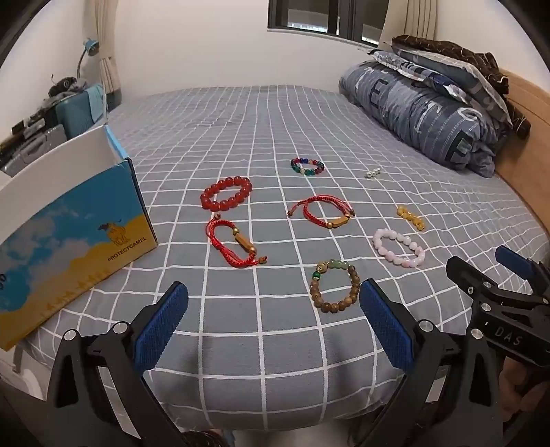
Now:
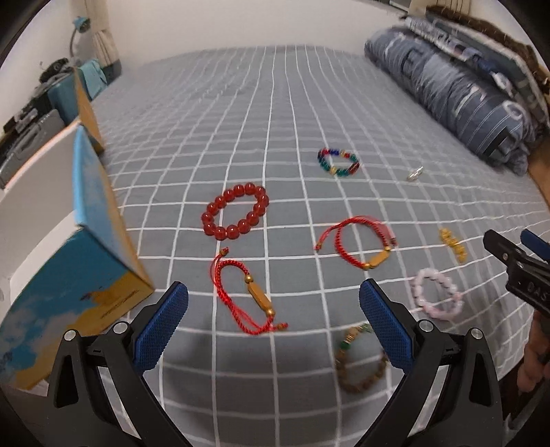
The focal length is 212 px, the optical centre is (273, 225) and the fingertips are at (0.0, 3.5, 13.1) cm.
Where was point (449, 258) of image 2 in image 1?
[407, 226]
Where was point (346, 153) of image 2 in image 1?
[313, 161]
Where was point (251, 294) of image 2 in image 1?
[238, 241]
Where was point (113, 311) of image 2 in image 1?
[120, 254]
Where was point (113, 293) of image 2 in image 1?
[126, 233]
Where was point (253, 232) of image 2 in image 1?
[240, 206]
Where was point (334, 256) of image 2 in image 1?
[303, 220]
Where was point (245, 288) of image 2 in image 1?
[233, 238]
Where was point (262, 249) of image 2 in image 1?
[246, 215]
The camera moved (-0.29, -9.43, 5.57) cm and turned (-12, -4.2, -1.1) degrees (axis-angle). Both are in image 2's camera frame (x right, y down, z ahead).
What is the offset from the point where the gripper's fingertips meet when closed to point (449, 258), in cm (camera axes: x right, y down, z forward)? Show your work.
Same point in image 1: (407, 226)
Lens distortion: too large to triangulate
Estimated depth: about 20.4 cm
Right of the camera: about 23.1 cm
Down from the camera: about 4.3 cm
Offset = (right, down, depth) - fingertips = (23.1, 4.3, 20.4) - (0.0, 3.5, 13.1) = (23.1, 0.8, 7.3) cm
Between the fingers? no
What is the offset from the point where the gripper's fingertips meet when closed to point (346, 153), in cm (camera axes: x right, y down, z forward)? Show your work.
Same point in image 1: (313, 161)
Lens distortion: small
Without the rotation = (313, 161) rotated by (12, 4.2, 1.1) degrees = (336, 108)
Parallax in y = 108 - 153 = -45 px
Pixels from centre = 108 - 225 = -117 px
Depth = (focal length * move down - pixels from centre * move ahead) / parallax = (212 * (-9.43) - (-117) * 5.57) / (-45) = (-1999.16 - (-651.69)) / (-45) = -1347.47 / (-45) = 29.9 cm
Right of the camera: about 11.3 cm
Down from the camera: about -11.2 cm
Offset = (right, down, depth) - fingertips = (11.3, -11.2, 29.9) - (0.0, 3.5, 13.1) = (11.3, -14.7, 16.8) cm
Between the fingers? no
